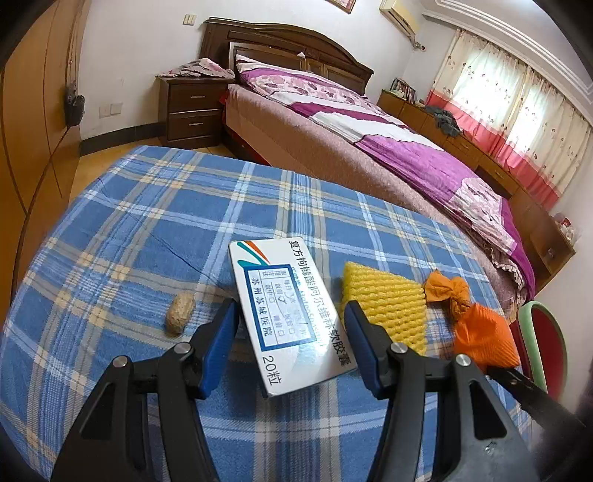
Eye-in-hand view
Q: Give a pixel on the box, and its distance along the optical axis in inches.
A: (x=287, y=313), 4.4 inches
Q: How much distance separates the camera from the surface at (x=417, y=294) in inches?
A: 6.7 inches
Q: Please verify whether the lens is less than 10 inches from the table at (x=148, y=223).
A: yes
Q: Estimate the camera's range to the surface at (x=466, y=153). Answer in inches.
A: 82.0 inches
